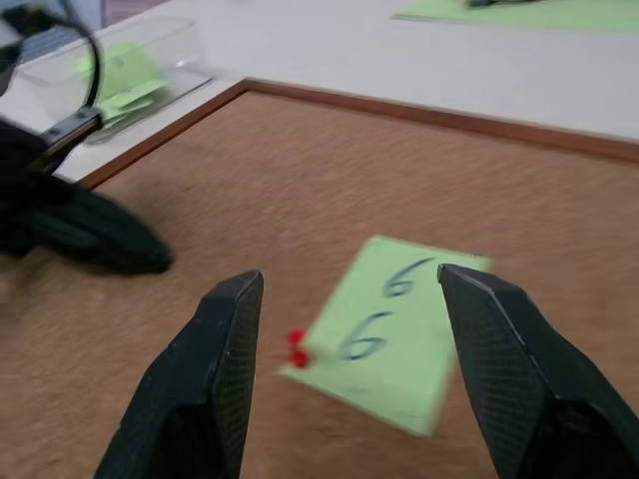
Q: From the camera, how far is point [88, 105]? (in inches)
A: ~9 inches
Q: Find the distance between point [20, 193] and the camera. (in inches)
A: ~7 inches
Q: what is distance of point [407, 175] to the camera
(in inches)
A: ~8 inches
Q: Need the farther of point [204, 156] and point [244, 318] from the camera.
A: Point [204, 156]
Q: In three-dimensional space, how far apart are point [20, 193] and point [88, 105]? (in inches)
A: ~3 inches
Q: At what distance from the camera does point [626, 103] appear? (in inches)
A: ~10 inches
